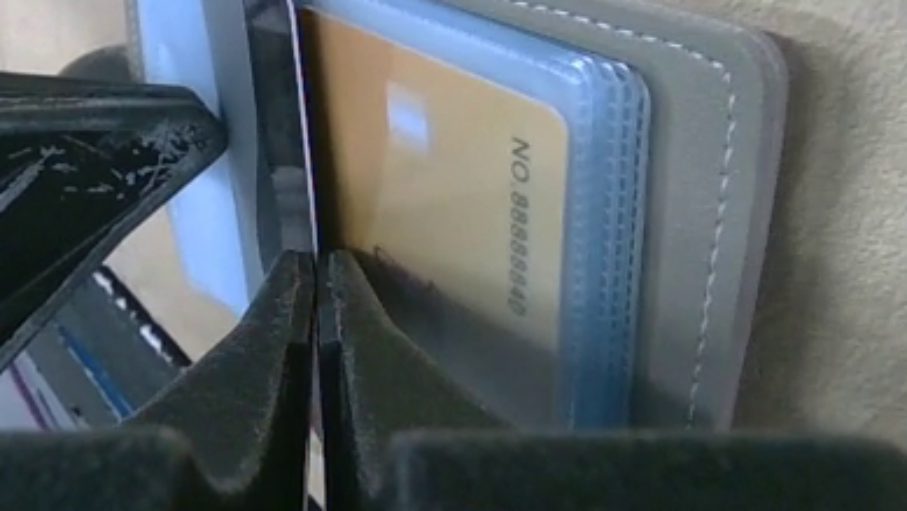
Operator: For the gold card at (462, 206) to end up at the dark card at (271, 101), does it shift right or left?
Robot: Left.
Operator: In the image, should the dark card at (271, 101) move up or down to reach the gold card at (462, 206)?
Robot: Down.
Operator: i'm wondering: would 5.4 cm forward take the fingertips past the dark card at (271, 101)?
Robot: Yes.
